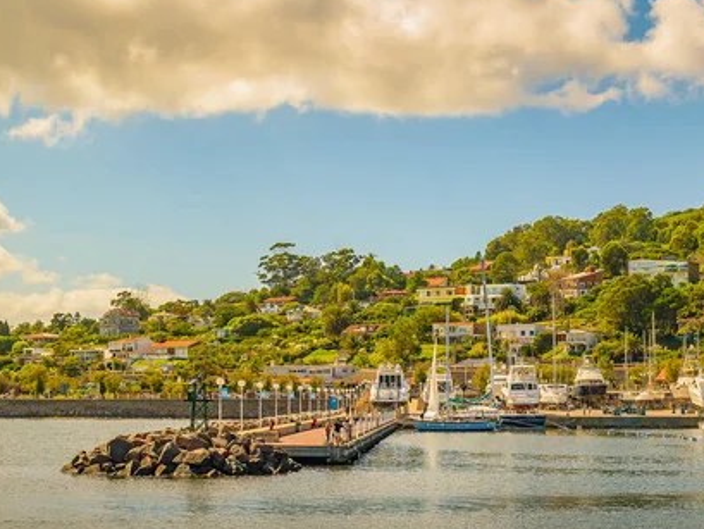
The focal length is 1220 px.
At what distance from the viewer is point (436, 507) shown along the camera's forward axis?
5105cm

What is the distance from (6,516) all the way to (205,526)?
371 inches

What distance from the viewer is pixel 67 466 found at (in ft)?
221

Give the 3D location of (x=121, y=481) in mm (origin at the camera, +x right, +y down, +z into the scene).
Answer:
(-11122, 10482, 59538)

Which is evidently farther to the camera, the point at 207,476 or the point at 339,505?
the point at 207,476

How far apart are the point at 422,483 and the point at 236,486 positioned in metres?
9.54

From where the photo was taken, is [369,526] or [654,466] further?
[654,466]

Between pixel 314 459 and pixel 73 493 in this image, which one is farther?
pixel 314 459

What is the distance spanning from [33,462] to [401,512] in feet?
114

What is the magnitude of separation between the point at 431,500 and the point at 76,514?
15087mm

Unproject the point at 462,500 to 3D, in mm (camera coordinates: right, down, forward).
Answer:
(4847, 10386, 53489)

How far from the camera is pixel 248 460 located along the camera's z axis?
62617 mm

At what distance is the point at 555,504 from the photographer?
172ft

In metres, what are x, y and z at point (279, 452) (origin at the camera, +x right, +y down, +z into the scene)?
(-3.84, 10.01, 65.30)

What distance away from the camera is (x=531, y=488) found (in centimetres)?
5814

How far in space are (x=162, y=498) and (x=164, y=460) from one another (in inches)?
370

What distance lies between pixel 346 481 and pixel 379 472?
550cm

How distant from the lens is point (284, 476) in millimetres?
61922

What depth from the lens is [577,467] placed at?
69245 millimetres

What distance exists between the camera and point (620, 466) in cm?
7029

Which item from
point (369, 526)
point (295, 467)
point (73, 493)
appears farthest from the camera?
point (295, 467)

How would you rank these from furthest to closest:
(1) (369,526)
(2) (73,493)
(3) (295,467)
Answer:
(3) (295,467) → (2) (73,493) → (1) (369,526)

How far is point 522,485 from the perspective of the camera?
5966 cm
